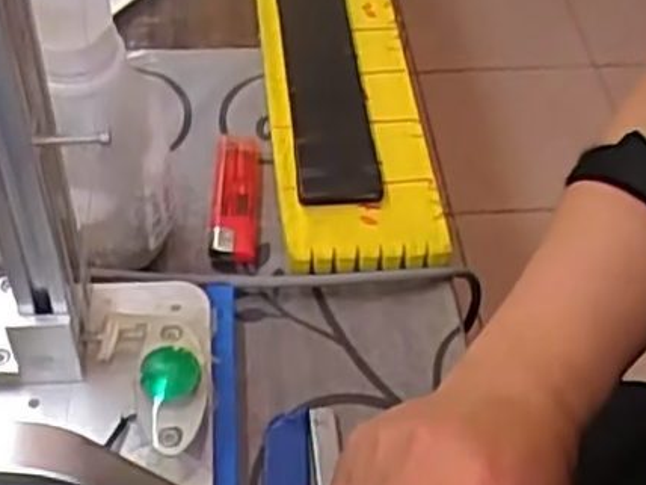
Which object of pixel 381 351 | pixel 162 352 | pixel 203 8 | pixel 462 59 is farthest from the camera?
pixel 462 59

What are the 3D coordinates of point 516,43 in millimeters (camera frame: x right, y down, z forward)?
(300, -308, 1487)

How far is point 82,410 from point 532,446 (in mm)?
178

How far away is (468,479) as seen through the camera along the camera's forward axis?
1.047ft

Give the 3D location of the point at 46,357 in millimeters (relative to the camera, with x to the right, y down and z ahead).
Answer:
(-110, 45, 384)

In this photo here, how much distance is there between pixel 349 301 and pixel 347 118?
10.8 cm

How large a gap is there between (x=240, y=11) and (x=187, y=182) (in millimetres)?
132

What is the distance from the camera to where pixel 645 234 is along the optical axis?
0.414 metres

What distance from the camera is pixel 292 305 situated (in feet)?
1.479

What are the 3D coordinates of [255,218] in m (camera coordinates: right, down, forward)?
(-0.033, -0.012, 0.473)

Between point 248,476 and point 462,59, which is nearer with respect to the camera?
point 248,476

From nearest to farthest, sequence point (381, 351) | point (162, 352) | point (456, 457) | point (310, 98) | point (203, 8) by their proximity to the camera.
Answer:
point (456, 457) < point (162, 352) < point (381, 351) < point (310, 98) < point (203, 8)

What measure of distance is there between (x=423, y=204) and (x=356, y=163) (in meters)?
0.039

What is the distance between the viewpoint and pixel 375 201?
47.7 cm

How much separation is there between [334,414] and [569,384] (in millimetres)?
100

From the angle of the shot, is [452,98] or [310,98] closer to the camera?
[310,98]

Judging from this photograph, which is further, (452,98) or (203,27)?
(452,98)

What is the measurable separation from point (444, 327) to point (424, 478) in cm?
13.7

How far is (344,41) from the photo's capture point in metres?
0.546

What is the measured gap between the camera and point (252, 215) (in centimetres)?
47.3

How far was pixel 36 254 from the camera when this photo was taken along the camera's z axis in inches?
13.70

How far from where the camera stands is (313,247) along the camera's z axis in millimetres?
461

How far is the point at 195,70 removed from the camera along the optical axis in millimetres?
542
